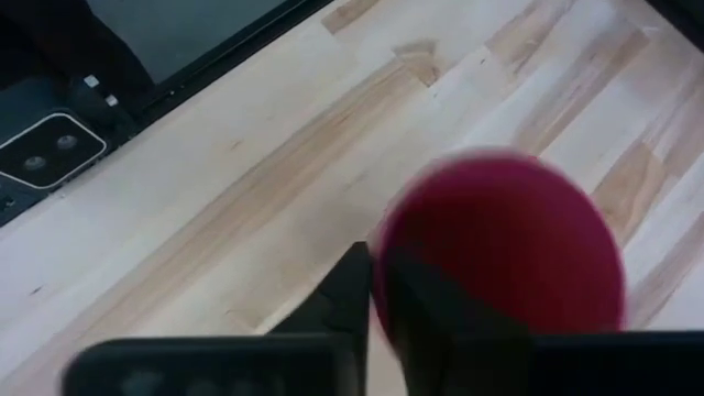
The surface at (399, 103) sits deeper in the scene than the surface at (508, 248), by 11.4 cm.
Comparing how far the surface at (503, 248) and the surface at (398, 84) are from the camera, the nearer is the surface at (503, 248).
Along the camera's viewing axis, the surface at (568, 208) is 12.3 cm out.
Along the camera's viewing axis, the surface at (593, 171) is 26.4 cm out.
